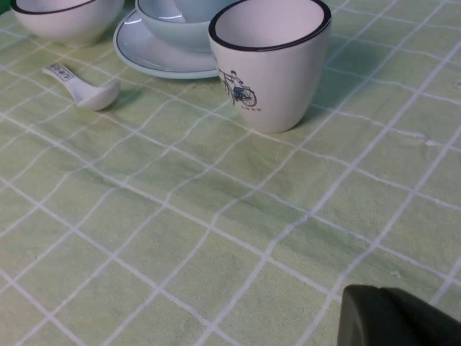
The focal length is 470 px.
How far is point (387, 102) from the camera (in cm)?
34.7
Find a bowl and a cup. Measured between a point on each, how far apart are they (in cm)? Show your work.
Bowl: at (70, 22), depth ≈ 43.7 cm
Cup: at (268, 33), depth ≈ 33.8 cm
Difference across the image ≈ 17.3 cm
Depth difference = 43.7 − 33.8 = 9.9 cm
Total distance = √(difference across the image² + depth difference²) = √(17.3² + 9.9²) = 19.9 cm
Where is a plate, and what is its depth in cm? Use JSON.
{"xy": [154, 58], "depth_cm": 43.1}
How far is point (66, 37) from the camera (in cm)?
45.5
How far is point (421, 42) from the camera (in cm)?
39.5
